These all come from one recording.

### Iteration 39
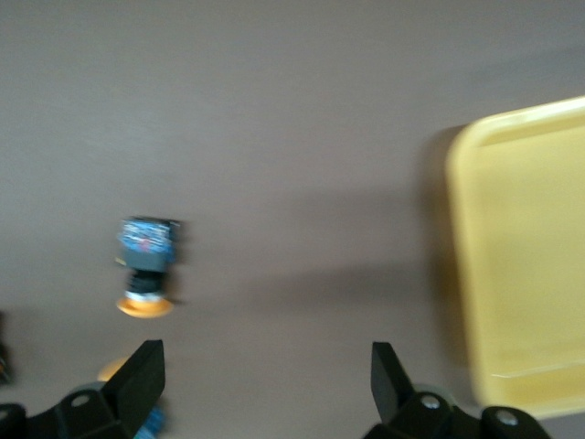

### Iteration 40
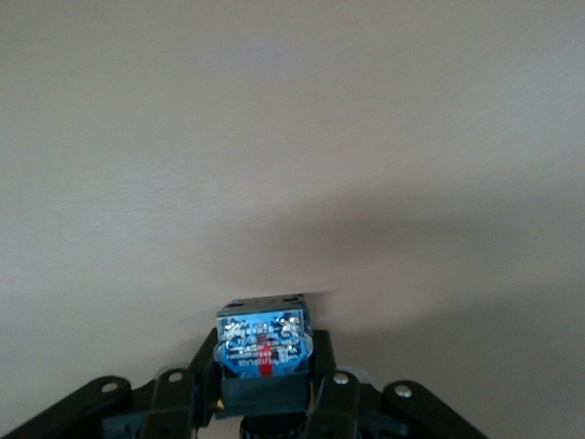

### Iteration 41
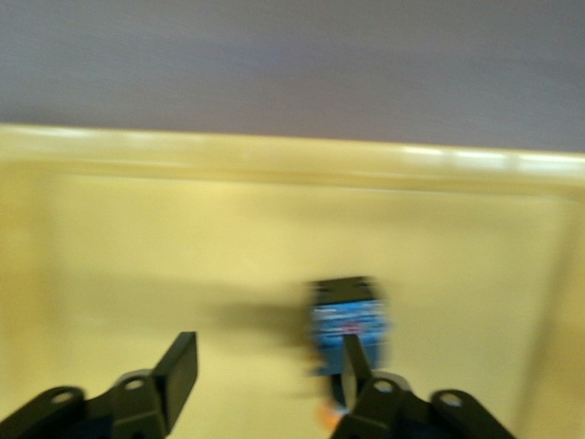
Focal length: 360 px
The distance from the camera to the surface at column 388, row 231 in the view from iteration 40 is 6.2 inches.
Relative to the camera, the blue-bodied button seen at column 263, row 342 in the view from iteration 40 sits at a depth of 5.1 inches.
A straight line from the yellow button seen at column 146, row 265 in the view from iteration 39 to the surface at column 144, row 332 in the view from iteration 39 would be 3.1 inches long.
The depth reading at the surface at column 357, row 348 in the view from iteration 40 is 6.2 inches.
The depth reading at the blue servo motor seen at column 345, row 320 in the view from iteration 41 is 6.6 inches.
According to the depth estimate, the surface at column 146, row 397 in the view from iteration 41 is 4.2 inches from the camera.
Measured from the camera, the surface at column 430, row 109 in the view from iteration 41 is 6.8 inches away.
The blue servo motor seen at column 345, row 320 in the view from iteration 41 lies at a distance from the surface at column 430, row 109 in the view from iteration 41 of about 4.4 inches.
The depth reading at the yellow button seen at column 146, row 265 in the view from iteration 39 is 11.2 inches.
